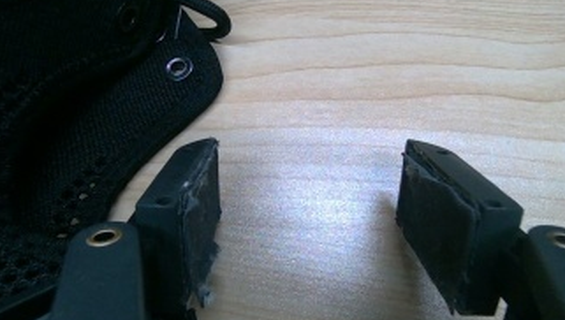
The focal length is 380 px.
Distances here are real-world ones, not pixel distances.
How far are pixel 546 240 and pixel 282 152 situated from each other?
3.06 inches

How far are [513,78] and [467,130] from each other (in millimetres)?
31

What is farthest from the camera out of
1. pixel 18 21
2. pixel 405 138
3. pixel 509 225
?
pixel 405 138

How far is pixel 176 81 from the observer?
13.2 centimetres

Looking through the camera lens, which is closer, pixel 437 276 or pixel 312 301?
pixel 437 276

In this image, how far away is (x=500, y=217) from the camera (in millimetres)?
66

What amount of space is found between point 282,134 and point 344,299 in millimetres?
55

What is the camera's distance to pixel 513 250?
0.222ft

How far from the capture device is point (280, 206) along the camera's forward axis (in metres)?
0.117

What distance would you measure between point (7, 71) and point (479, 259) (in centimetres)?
10.9

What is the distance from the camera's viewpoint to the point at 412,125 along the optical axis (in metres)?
0.130

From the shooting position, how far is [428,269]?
0.084m

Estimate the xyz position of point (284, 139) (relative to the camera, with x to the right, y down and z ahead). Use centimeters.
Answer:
(0.1, -0.7, 12.8)

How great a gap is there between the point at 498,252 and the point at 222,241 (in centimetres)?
7.2

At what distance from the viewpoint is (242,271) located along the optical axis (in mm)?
109

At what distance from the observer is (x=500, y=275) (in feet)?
0.229

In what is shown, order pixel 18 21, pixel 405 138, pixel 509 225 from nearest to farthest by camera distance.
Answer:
pixel 509 225 → pixel 18 21 → pixel 405 138

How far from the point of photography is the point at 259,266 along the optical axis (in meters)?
0.109

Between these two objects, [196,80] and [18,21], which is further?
[196,80]

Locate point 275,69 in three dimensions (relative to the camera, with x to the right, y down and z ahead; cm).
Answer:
(-0.3, -3.3, 14.0)

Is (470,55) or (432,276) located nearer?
(432,276)

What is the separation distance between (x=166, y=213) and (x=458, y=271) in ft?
0.182

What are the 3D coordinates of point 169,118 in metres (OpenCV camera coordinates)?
(-0.037, -0.014, 0.126)
